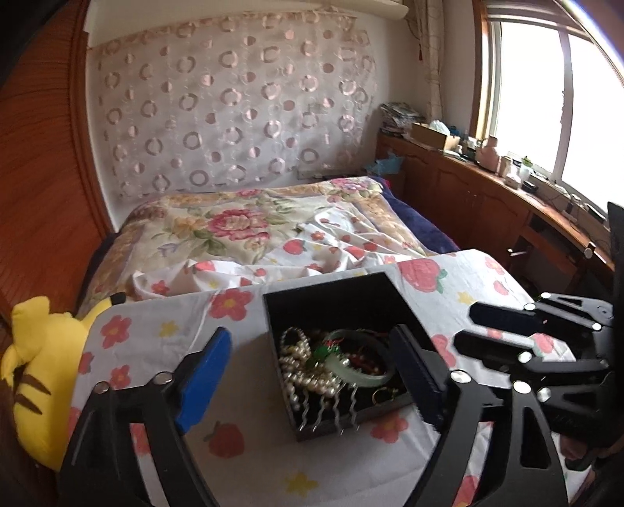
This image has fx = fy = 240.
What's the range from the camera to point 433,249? 87 cm
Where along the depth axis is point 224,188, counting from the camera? 184 cm
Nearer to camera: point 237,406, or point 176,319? point 237,406
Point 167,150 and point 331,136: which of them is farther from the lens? point 331,136
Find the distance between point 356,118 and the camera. 175 cm
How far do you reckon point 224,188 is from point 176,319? 183 cm
